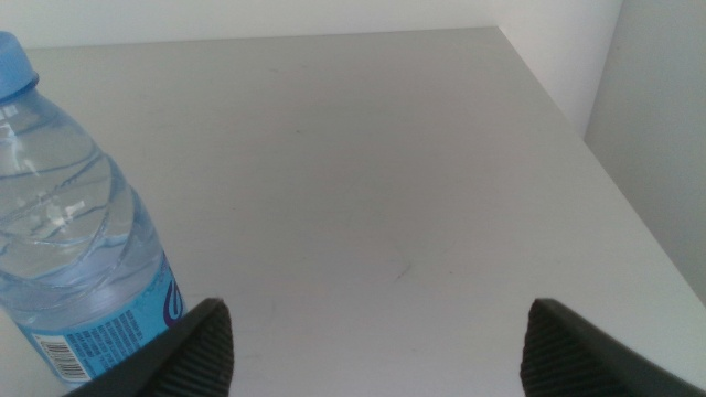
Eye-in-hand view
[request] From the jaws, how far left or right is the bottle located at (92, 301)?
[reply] Should be 10.4 cm to the left.
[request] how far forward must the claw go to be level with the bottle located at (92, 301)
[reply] Roughly 6.1 cm.
